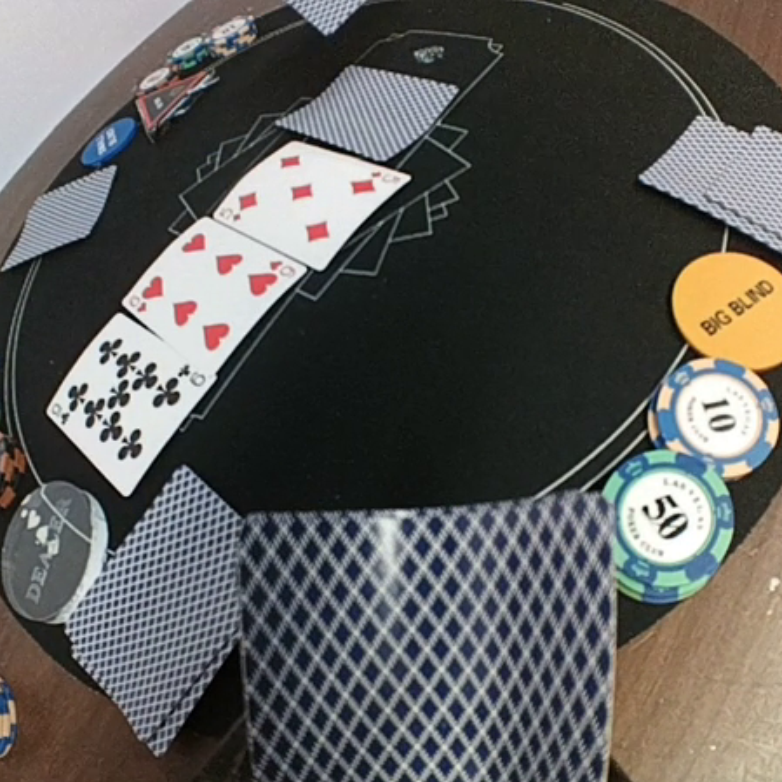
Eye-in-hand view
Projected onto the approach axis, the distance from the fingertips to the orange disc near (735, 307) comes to 4.6 inches.
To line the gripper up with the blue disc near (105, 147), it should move 8.6 inches left and 5.1 inches up.
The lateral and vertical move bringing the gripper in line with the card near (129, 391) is 4.9 inches left and 0.2 inches up.
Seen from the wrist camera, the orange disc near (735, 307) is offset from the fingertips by 4.3 inches right.
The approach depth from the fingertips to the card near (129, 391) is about 6.3 inches.
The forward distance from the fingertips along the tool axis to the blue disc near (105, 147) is 13.1 inches.
